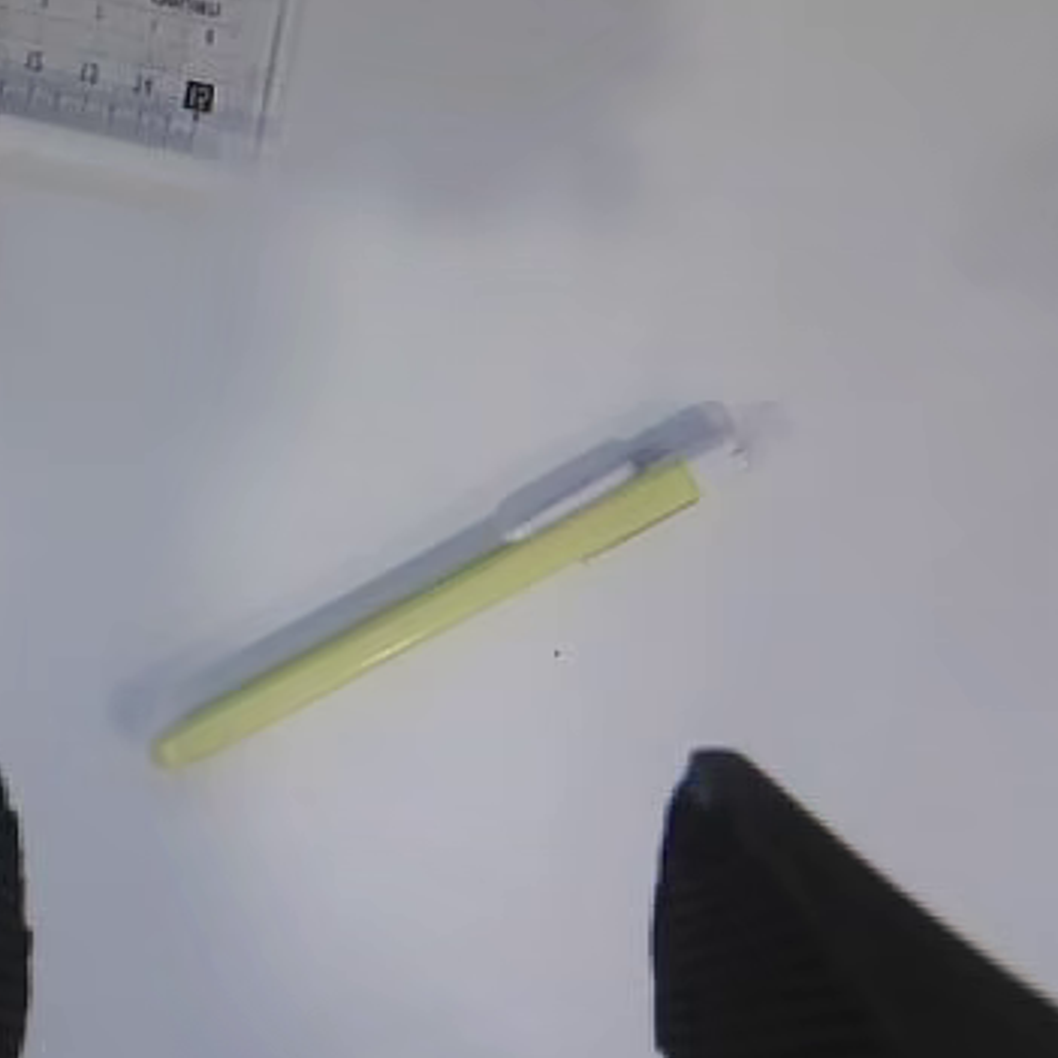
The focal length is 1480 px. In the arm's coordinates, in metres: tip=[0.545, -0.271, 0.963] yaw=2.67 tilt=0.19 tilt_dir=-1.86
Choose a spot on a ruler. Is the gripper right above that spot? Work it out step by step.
Ruler: at (119, 40)
Where the gripper would land: (343, 416)
Error right in the image ≈ -0.040 m
Error up in the image ≈ 0.068 m
Image right, in the arm's axes = (cos(yaw), sin(yaw)) = (cos(2.67), sin(2.67)) = (-0.891, 0.454)
Image up, in the arm's axes = (-sin(yaw), cos(yaw)) = (-0.454, -0.891)
Move = error right × image right + error up × image up = -0.040 × (-0.891, 0.454) + 0.068 × (-0.454, -0.891) = (0.005, -0.079) m
New position = tip + move = (0.545, -0.271) + (0.005, -0.079) = (0.550, -0.350) m
Distance to move = √(0.005² + (-0.079)²) = 0.079 m
Lined up (within 0.02 m)? 0.079 ≥ 0.02, so no
